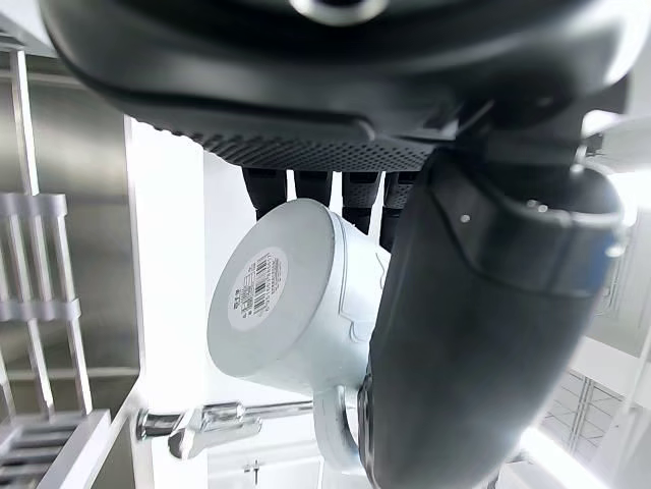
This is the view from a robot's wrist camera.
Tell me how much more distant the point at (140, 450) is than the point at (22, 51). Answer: Approximately 0.187 m
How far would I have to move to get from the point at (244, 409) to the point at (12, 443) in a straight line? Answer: Approximately 0.241 m
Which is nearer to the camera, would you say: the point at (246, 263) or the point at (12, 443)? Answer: The point at (246, 263)
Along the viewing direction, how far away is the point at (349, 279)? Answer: Approximately 0.094 m
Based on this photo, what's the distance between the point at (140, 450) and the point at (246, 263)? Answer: Approximately 0.431 m
